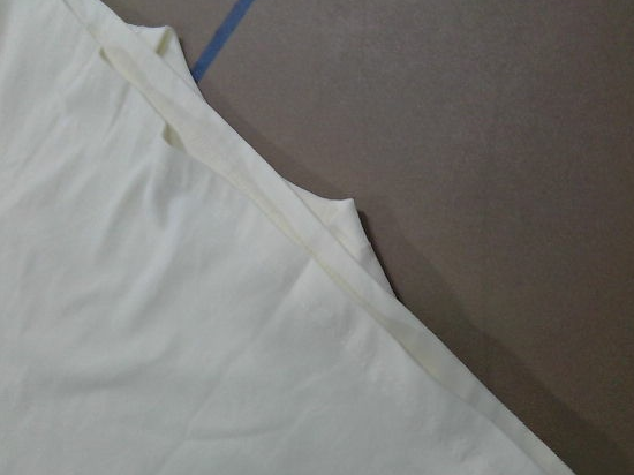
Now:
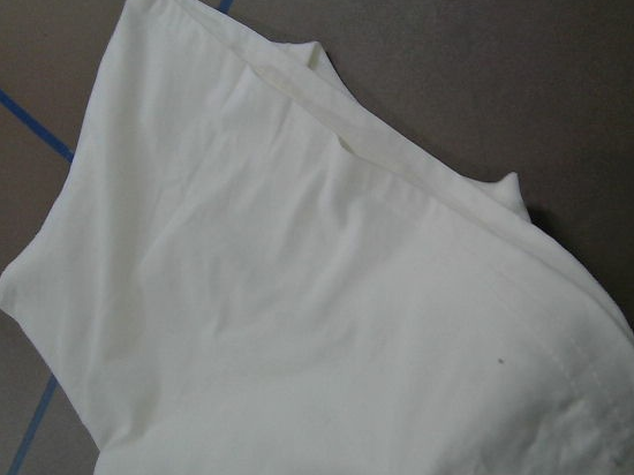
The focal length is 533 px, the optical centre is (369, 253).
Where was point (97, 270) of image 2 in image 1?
out of view
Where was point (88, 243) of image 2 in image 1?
out of view
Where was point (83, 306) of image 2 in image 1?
out of view
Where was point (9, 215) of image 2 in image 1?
out of view
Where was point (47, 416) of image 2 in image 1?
out of view
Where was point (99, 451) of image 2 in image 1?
out of view
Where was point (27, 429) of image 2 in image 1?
out of view
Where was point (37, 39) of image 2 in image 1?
out of view
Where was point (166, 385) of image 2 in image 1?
out of view
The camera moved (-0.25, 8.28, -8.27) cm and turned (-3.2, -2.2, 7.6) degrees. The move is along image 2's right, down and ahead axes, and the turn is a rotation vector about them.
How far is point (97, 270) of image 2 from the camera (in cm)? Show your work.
Match in image 1: out of view, so can't triangulate
Depth ≈ 41.3 cm
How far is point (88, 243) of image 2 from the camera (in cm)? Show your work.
Match in image 1: out of view, so can't triangulate
Depth ≈ 41.9 cm
